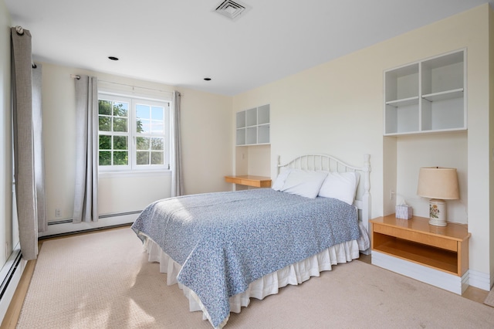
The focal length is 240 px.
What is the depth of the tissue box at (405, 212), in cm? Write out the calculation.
Opposite edges: (395, 212), (412, 212)
Physical size ~ 19.0 cm
Size in the image = 412 - 395 = 17 px
Distance = focal length * physical size / size in the image = 240 * 19.0 / 17 = 268.2 cm
